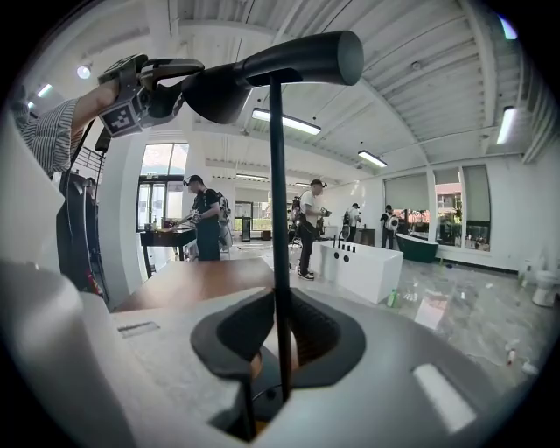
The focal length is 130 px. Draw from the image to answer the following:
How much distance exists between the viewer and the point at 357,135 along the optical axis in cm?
238.4

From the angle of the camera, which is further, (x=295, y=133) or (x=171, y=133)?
(x=171, y=133)

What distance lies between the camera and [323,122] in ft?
7.100

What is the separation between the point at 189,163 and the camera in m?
4.612

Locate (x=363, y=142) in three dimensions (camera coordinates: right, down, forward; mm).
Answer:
(2011, -1966, 2596)

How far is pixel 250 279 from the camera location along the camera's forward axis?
579 mm

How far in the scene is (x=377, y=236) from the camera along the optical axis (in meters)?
4.245

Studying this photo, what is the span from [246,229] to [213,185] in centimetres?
234.5

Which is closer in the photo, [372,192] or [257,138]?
[257,138]

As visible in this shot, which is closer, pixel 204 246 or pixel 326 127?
pixel 204 246

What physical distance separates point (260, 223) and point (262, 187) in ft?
4.880

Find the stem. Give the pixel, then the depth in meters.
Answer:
(277, 176), 0.099 meters

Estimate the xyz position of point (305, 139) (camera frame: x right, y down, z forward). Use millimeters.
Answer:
(607, -2003, 2824)

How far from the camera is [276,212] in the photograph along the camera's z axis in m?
0.099

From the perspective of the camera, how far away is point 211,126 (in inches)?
82.46

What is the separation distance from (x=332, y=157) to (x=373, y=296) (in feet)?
11.235

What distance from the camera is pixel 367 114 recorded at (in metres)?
1.705

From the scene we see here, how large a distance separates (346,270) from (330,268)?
0.378 metres
